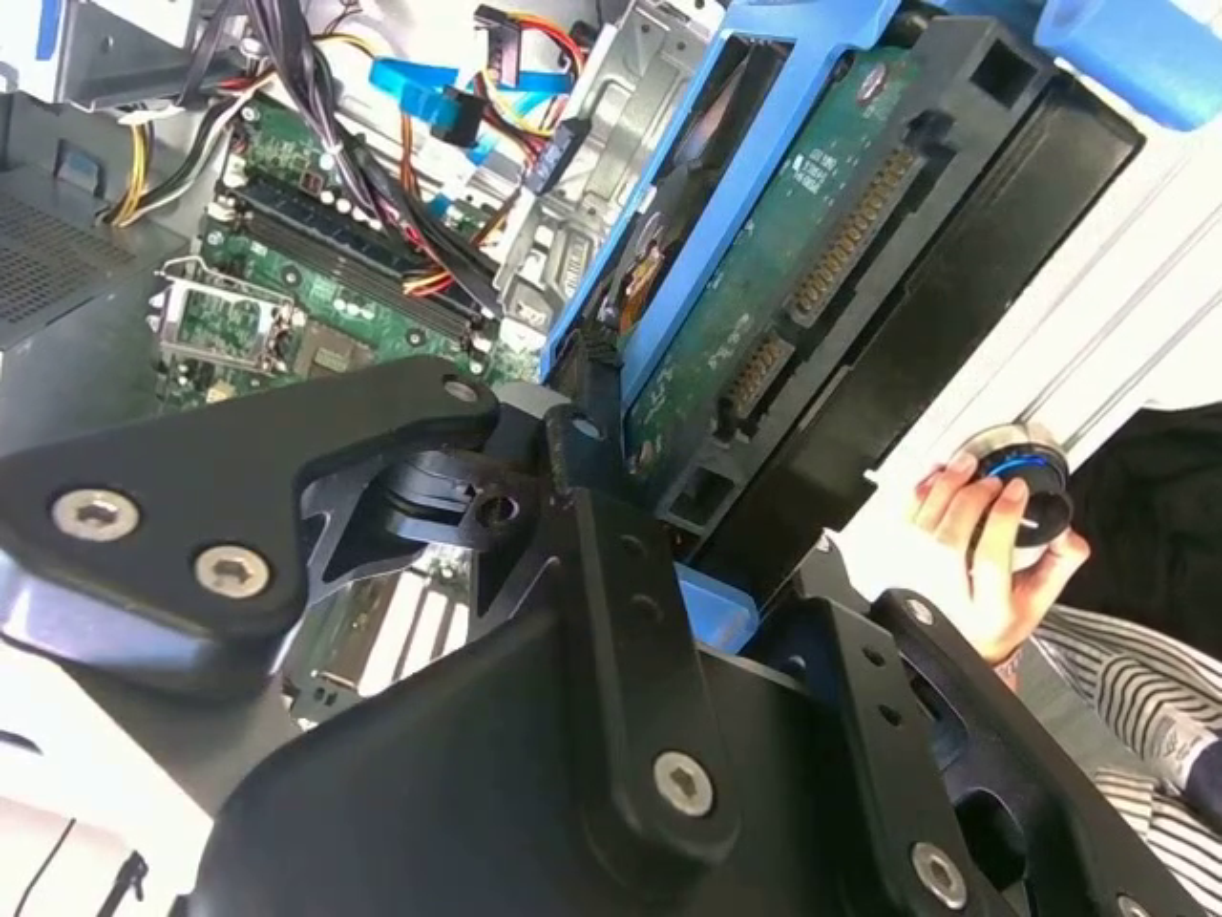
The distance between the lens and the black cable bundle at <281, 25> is 26.7 cm.
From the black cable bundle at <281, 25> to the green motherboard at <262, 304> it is 18.6 cm.
